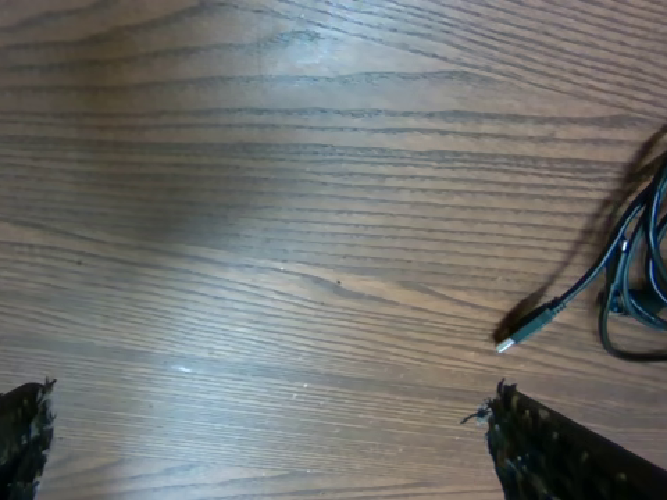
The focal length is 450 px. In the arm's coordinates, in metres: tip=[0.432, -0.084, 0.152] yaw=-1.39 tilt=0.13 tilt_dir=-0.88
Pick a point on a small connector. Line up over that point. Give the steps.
Small connector: pixel (538, 318)
Where the gripper would land: (238, 201)
Offset right in the picture ≈ 0.189 m
Offset up in the picture ≈ -0.079 m
Picture right, in the arm's axes = (cos(yaw), sin(yaw)) = (cos(-1.39), sin(-1.39)) = (0.180, -0.984)
Picture up, in the arm's axes = (-sin(yaw), cos(yaw)) = (0.984, 0.180)
Move = offset right · picture right + offset up · picture up = 0.189 · (0.180, -0.984) + (-0.079) · (0.984, 0.180) = (-0.044, -0.200) m
Target = tip + move = (0.432, -0.084) + (-0.044, -0.200) = (0.388, -0.284) m
Distance to move = √((-0.044)² + (-0.200)²) = 0.205 m
Already lined up (within 0.02 m)? 0.205 ≥ 0.02, so no
